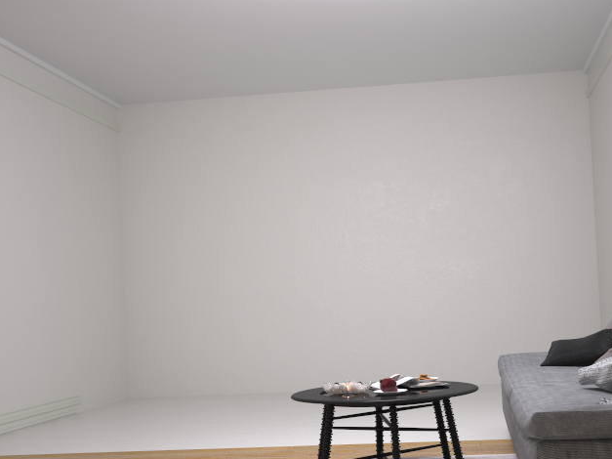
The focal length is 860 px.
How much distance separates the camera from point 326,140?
9.36 meters

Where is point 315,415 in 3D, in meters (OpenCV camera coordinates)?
(0.08, 1.53, 7.05)

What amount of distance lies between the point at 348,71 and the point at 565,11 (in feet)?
7.79

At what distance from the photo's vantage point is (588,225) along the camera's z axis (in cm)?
877

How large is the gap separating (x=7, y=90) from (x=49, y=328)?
2079mm

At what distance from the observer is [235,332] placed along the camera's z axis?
936cm

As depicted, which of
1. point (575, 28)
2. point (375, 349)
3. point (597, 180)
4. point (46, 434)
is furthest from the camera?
point (375, 349)

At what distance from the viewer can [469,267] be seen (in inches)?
353

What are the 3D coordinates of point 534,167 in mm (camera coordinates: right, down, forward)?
(2378, -648, 8915)

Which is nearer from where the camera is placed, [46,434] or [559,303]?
[46,434]

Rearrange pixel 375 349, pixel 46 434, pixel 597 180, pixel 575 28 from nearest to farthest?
1. pixel 46 434
2. pixel 575 28
3. pixel 597 180
4. pixel 375 349

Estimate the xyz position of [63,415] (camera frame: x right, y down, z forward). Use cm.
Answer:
(-220, 170, 798)

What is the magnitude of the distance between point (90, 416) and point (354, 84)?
4.26m

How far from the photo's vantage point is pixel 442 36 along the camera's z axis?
7672 mm

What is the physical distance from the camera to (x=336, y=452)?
5106 millimetres

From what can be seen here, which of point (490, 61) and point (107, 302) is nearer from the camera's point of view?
point (490, 61)

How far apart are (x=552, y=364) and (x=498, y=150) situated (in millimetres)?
4416

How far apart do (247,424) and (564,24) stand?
430 centimetres

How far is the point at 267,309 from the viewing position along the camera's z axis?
30.6 ft

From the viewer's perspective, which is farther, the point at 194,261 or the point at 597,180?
the point at 194,261

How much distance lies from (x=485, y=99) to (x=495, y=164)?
70cm

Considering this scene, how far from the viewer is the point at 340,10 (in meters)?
6.94

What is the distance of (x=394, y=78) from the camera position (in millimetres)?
9031
